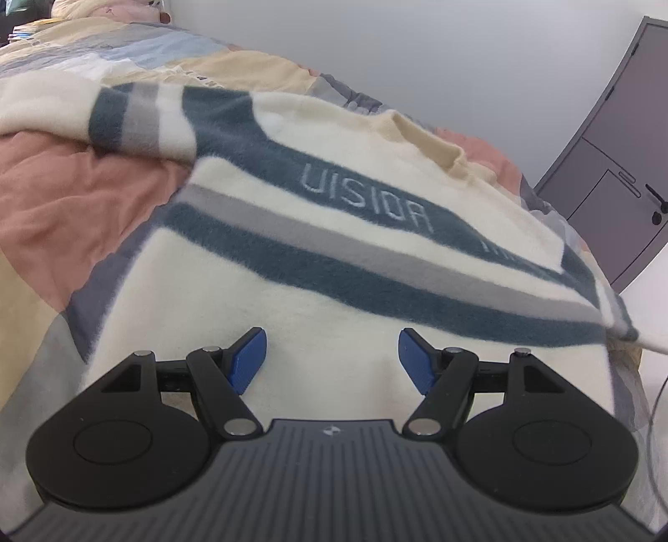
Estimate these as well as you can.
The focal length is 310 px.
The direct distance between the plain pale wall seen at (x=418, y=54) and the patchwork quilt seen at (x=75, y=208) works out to 1.531 metres.
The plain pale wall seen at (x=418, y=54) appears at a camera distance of 1.205 metres.
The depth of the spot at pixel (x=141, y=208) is 0.209 metres.
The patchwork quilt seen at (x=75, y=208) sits 0.167 metres from the camera.
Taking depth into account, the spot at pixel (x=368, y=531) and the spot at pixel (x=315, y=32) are 1.660 metres apart.
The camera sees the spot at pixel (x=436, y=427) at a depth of 0.061 metres.
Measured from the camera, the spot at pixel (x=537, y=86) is 1.137 metres away.
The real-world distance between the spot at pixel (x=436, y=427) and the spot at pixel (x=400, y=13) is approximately 1.604 metres.
